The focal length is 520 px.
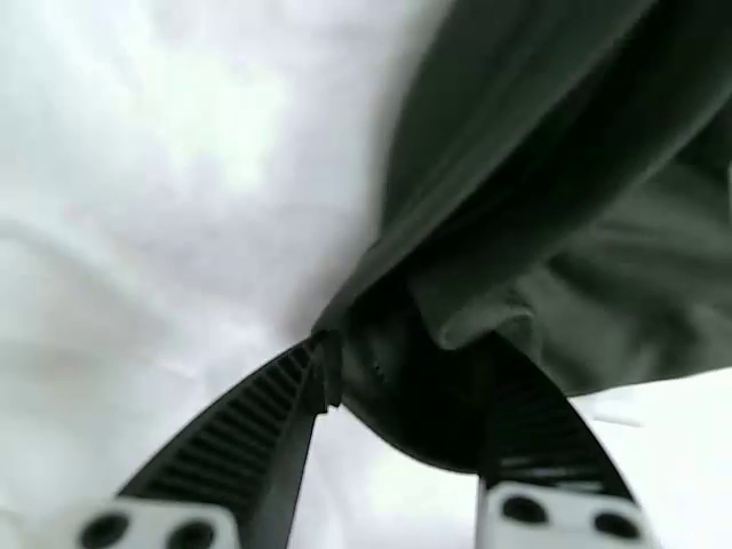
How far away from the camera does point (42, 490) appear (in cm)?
16.7

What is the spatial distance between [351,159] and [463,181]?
0.091 feet

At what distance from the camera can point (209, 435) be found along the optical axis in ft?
0.304

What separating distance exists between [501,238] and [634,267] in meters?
0.038

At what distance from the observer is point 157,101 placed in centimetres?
11.4

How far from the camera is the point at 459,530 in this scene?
180mm

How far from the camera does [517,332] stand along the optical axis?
134 millimetres

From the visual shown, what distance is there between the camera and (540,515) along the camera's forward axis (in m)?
0.075

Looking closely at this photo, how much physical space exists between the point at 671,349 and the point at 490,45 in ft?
0.306

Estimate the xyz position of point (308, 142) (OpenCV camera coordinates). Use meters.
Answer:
(-0.010, -0.029, 0.119)

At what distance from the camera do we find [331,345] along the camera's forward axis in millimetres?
125

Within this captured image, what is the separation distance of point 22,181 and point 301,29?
74 mm

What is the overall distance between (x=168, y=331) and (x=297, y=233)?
0.149 ft

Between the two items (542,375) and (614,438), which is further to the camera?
(614,438)

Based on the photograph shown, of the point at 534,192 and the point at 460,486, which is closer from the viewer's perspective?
the point at 534,192

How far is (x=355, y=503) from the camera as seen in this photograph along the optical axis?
0.172m

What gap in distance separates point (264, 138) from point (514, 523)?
90mm

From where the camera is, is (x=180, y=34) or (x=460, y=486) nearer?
(x=180, y=34)

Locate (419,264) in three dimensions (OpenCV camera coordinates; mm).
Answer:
(16, -1, 127)

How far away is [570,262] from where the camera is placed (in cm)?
13.1

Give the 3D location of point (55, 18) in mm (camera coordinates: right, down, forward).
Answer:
(-61, -51, 106)
